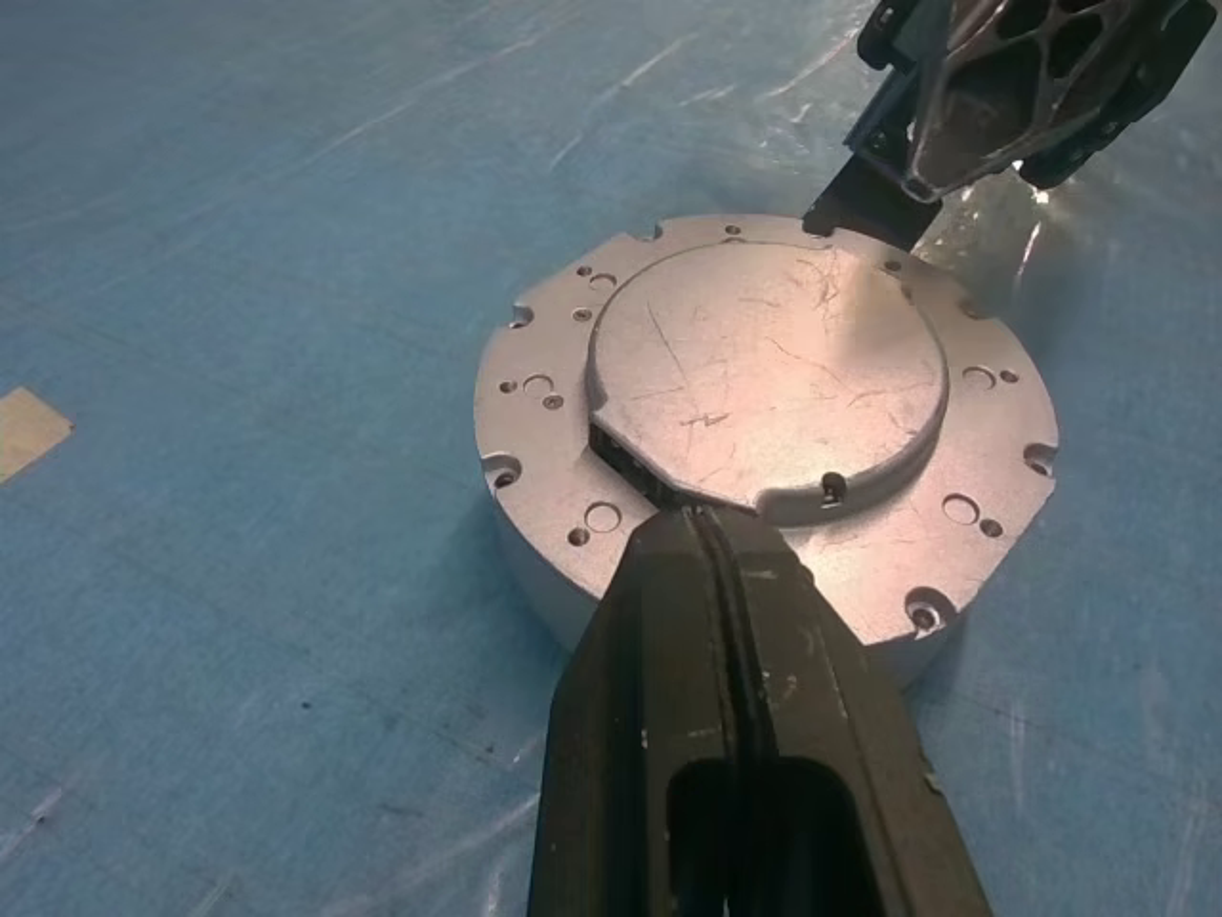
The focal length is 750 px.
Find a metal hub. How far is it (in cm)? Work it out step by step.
Pixel: (812, 383)
Opposite edges: (476, 410), (1049, 472)
Size in the image = √((1049 − 476)² + (472 − 410)²) = 576 px
Real size ≈ 9.4 cm
Distance from the camera = focal length × real size / size in the image = 750 × 9.4 / 576 = 12.2 cm
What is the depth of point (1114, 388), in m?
0.176
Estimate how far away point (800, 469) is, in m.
0.109
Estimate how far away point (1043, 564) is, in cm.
14.4
